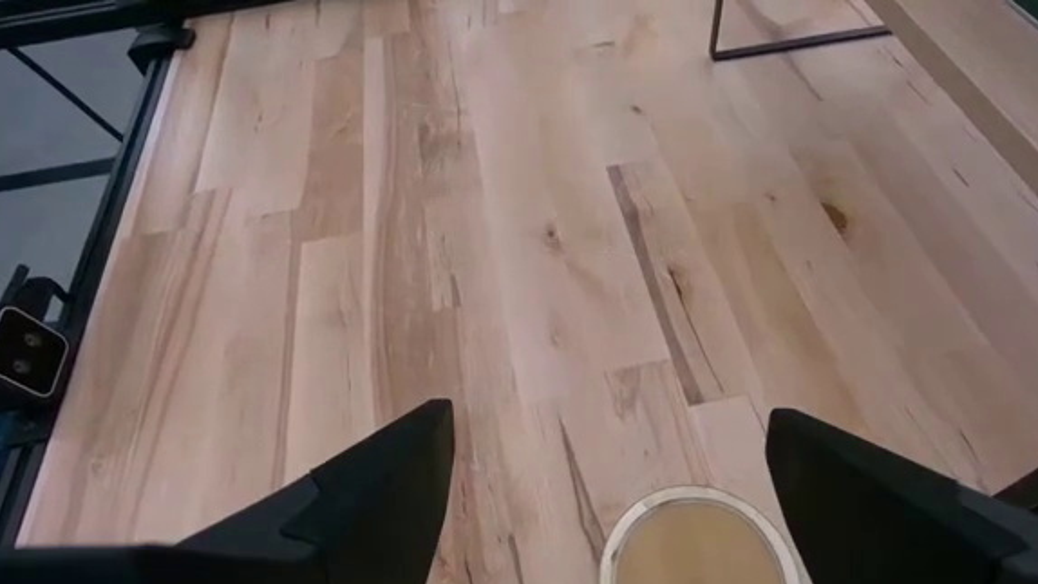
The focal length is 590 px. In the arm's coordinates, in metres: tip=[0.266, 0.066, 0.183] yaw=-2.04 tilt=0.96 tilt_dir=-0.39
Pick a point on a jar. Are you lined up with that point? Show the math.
Jar: at (697, 570)
Spot straight below the gripper: (623, 543)
Gap right in the image ~ 0.022 m
Gap up in the image ~ -0.008 m
Image right, in the arm's axes = (cos(yaw), sin(yaw)) = (cos(-2.04), sin(-2.04)) = (-0.452, -0.892)
Image up, in the arm's axes = (-sin(yaw), cos(yaw)) = (0.892, -0.452)
Move = gap right * image right + gap up * image up = 0.022 * (-0.452, -0.892) + (-0.008) * (0.892, -0.452) = (-0.017, -0.016) m
Goal = tip + move = (0.266, 0.066) + (-0.017, -0.016) = (0.249, 0.050) m
Distance to move = sqrt((-0.017)**2 + (-0.016)**2) = 0.023 m
Lined up (within 0.02 m)? 0.023 >= 0.02, so no
